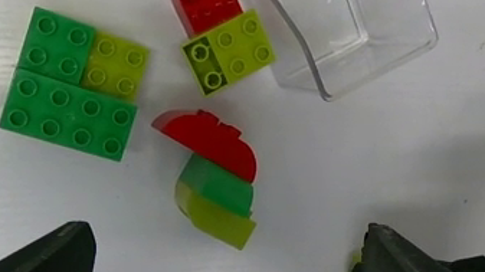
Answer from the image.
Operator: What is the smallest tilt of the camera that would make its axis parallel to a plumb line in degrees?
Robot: roughly 21°
